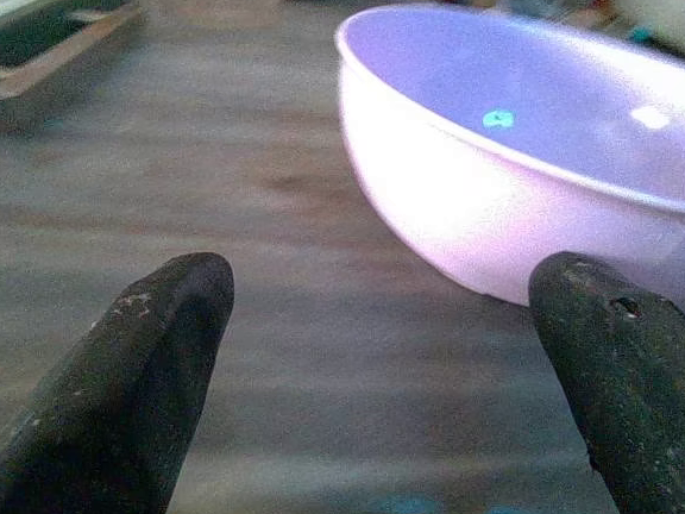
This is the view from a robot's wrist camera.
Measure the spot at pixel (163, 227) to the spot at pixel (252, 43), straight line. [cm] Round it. 19cm.
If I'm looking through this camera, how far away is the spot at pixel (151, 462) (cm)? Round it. 7cm.
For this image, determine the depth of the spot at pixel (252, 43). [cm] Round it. 29cm.
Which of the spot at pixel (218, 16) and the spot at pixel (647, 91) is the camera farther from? The spot at pixel (218, 16).
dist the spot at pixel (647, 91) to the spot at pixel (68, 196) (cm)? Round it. 22cm.
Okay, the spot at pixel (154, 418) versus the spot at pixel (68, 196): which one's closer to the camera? The spot at pixel (154, 418).
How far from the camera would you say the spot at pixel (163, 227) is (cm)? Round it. 15cm.
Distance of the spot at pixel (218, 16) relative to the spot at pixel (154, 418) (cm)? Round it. 31cm.
